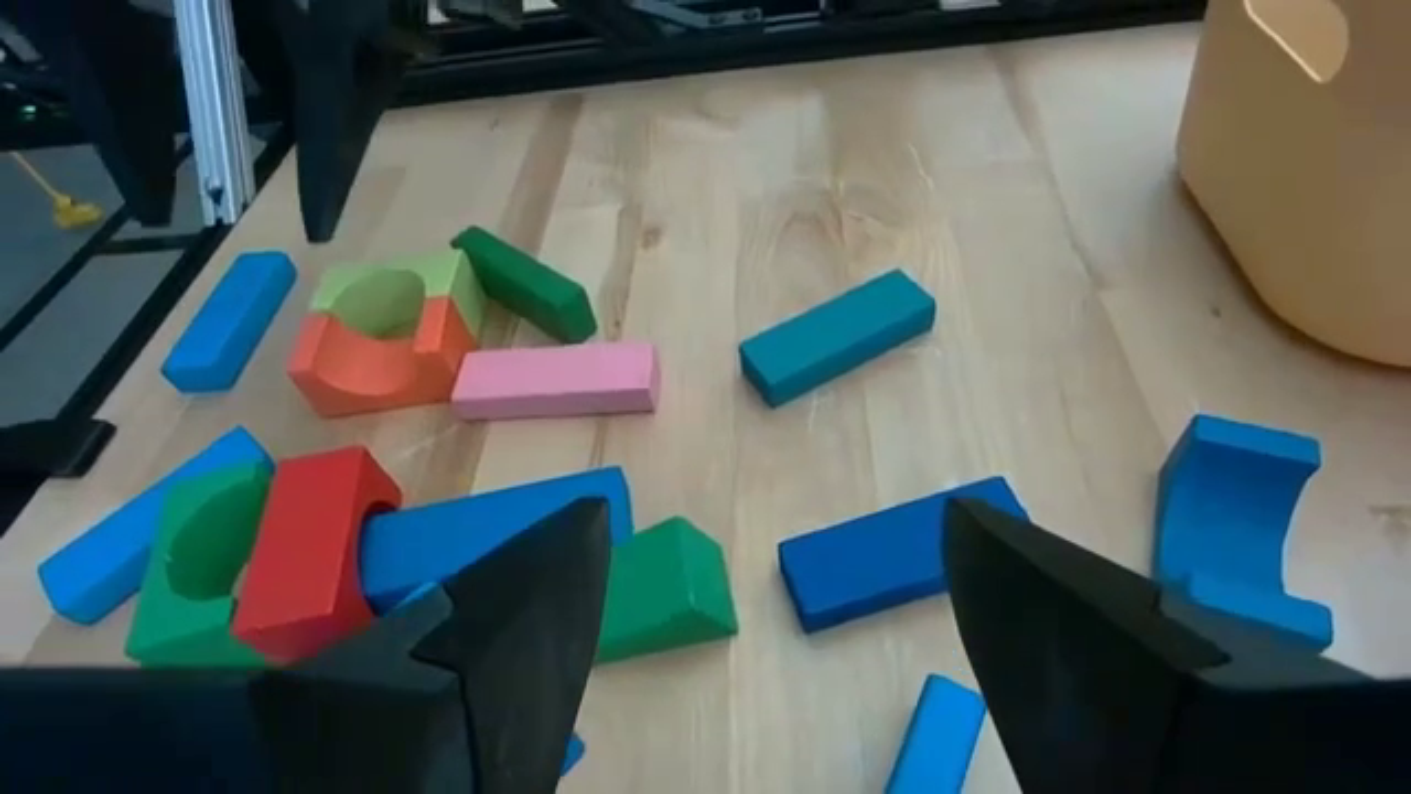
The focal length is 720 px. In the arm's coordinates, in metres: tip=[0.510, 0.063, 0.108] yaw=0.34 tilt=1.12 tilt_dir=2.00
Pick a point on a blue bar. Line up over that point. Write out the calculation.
Blue bar: pixel (896, 548)
Spot straight below the gripper: (824, 741)
Gap right in the image ≈ 0.026 m
Gap up in the image ≈ 0.047 m
Image right, in the arm's axes = (cos(yaw), sin(yaw)) = (cos(0.34), sin(0.34)) = (0.943, 0.333)
Image up, in the arm's axes = (-sin(yaw), cos(yaw)) = (-0.333, 0.943)
Move = gap right * image right + gap up * image up = 0.026 * (0.943, 0.333) + 0.047 * (-0.333, 0.943) = (0.009, 0.053) m
Target = tip + move = (0.510, 0.063) + (0.009, 0.053) = (0.519, 0.116) m
Distance to move = sqrt(0.009^2 + 0.053^2) = 0.054 m
Lined up before the move (within 0.02 m)? 0.054 >= 0.02, so no
